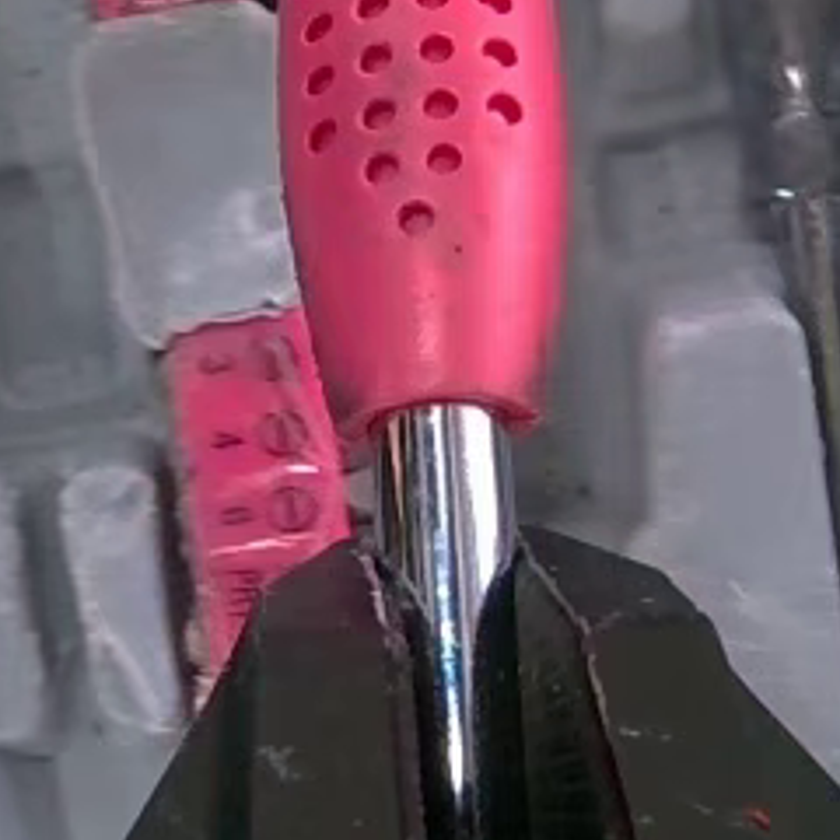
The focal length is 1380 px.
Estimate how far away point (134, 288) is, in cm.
13.9
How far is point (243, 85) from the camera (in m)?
0.138
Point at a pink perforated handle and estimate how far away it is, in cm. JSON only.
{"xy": [418, 8], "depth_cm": 9.9}
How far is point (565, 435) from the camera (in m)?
0.144
